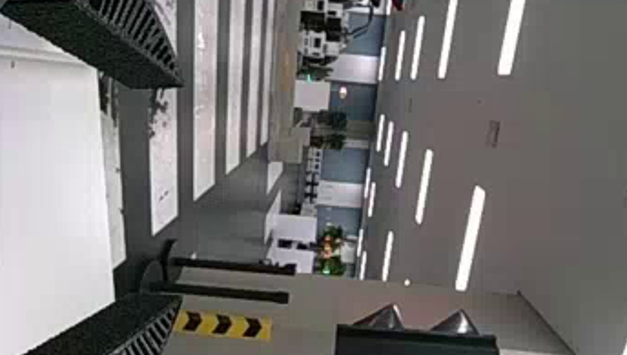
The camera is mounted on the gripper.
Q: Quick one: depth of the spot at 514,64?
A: 3.66 metres
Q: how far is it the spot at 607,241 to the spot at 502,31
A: 2.64 metres
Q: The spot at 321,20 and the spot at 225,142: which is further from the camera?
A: the spot at 321,20
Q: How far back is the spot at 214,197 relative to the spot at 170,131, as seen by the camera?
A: 1.14 metres
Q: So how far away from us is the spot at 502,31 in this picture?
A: 4.04 metres
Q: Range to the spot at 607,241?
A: 2.20 metres
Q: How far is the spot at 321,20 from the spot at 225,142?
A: 5.68 metres
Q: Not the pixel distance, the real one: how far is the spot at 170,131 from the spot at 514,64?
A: 3.10 metres
